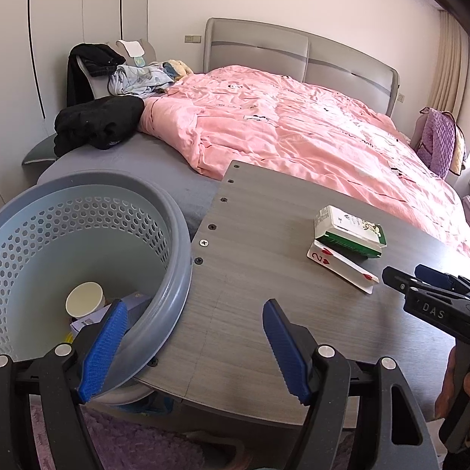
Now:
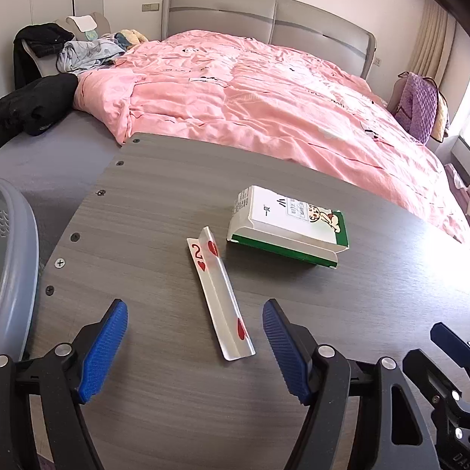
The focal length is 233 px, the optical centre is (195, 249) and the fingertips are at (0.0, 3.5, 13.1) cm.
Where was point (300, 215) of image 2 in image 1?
[358, 225]
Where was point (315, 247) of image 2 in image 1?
[368, 243]
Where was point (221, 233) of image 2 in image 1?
[310, 236]
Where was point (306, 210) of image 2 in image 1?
[360, 223]
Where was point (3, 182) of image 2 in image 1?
[141, 178]
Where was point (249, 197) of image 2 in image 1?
[329, 212]
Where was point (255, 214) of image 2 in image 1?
[335, 222]
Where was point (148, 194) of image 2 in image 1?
[258, 205]
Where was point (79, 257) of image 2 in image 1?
[219, 240]
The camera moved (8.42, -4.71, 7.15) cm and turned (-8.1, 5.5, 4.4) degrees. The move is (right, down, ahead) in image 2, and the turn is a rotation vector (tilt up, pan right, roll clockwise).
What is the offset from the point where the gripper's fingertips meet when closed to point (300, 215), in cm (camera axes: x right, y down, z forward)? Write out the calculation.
Same point in image 1: (358, 225)
Lens distortion: too large to triangulate
Depth ≈ 15.3 cm
Right of the camera ≈ 7.6 cm
Down from the camera ≈ -2.5 cm
Offset = (right, down, depth) - fingertips = (7.6, -2.5, 15.3) - (0.0, 3.5, 13.1) = (7.6, -6.0, 2.2) cm
Would the fingertips close on that exact spot? no
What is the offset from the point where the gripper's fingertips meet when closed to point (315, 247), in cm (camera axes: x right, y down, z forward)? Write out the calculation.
Same point in image 1: (368, 243)
Lens distortion: too large to triangulate
Depth ≈ 13.7 cm
Right of the camera ≈ 7.9 cm
Down from the camera ≈ -0.2 cm
Offset = (right, down, depth) - fingertips = (7.9, -0.2, 13.7) - (0.0, 3.5, 13.1) = (7.9, -3.7, 0.6) cm
Would the fingertips close on that exact spot? no
